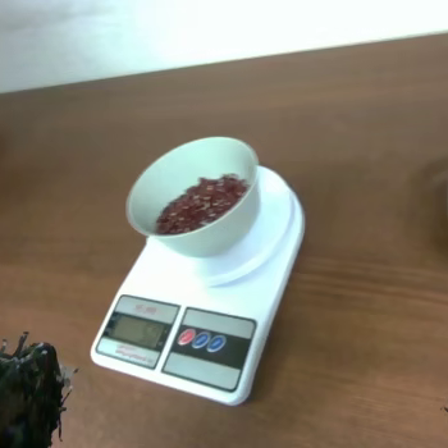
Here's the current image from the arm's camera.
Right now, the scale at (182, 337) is 260 millimeters from the gripper tips.
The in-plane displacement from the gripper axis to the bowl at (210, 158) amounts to 55 millimeters left and 45 millimeters down.
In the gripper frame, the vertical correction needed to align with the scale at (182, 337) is 158 millimeters down.
